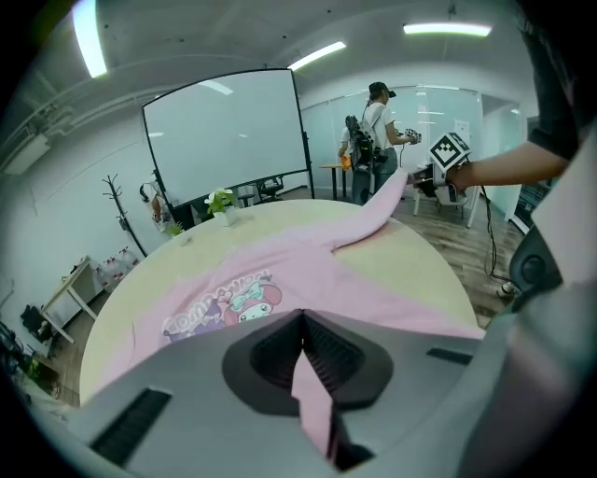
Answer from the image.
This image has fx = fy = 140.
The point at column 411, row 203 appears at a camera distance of 224.7cm.
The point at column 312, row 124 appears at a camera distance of 328.0cm.
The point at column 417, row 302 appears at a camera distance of 15.6cm.
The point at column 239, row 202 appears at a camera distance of 165.3cm.
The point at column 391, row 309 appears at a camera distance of 16.0cm.
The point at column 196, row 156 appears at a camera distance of 80.9cm.
